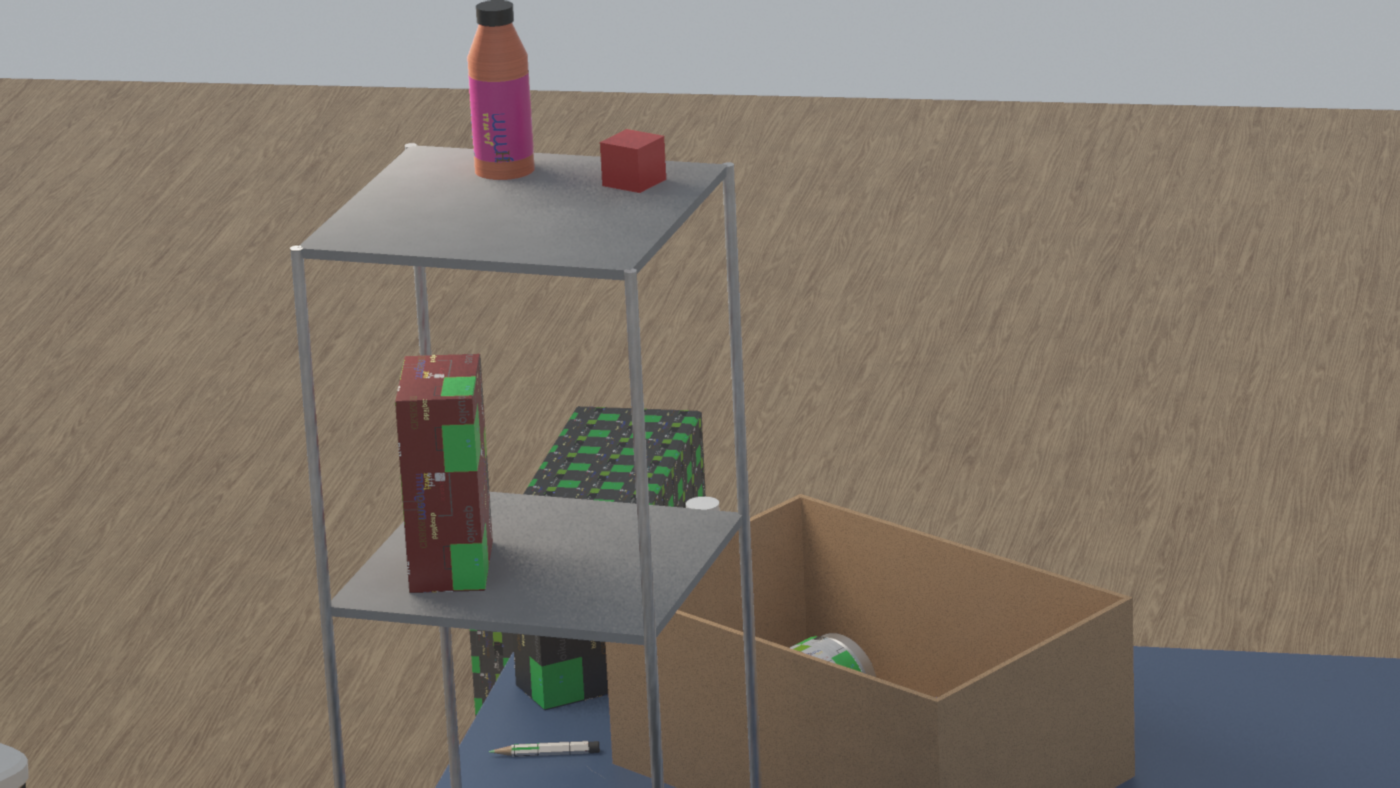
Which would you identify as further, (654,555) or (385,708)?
(385,708)

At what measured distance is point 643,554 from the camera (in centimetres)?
370.0

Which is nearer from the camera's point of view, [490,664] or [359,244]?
[359,244]

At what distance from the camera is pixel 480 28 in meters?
3.798

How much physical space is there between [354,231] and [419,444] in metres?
0.180

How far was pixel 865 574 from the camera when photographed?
14.142 ft

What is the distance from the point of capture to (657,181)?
12.466 feet

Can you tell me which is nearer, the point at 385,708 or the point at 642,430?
the point at 642,430

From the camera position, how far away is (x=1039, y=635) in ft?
13.726

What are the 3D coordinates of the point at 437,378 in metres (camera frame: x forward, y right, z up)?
(3.808, -0.209, 0.012)

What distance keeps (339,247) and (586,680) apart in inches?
30.40

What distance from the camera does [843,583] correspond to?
4334 millimetres

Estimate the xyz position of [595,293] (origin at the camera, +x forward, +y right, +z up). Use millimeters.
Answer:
(7962, -174, 167)

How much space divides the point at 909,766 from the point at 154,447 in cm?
359.8

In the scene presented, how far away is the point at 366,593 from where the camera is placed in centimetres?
383.2

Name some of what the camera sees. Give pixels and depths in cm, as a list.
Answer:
- box (444, 473): 378.8 cm
- block (633, 160): 377.5 cm

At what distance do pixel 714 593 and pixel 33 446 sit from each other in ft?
10.946

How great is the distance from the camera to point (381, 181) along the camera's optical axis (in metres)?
3.837
